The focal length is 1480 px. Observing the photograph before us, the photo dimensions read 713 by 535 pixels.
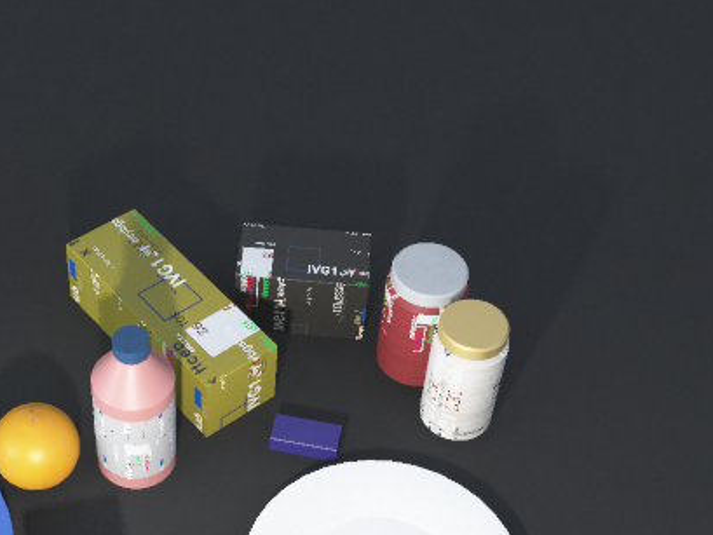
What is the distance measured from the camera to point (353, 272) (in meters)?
1.33

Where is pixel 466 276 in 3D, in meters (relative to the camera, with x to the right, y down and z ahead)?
(0.093, 0.008, 1.271)

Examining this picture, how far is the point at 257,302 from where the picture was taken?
4.398 feet

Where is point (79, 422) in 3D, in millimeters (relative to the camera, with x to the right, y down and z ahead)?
(-242, 135, 1279)

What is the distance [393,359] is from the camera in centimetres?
131.8

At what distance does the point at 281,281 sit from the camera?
1319 mm

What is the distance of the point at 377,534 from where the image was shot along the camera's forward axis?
1221 mm

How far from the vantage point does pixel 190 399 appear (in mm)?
1267

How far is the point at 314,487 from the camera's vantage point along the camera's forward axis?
4.049 ft

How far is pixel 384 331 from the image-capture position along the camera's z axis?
1.31 metres
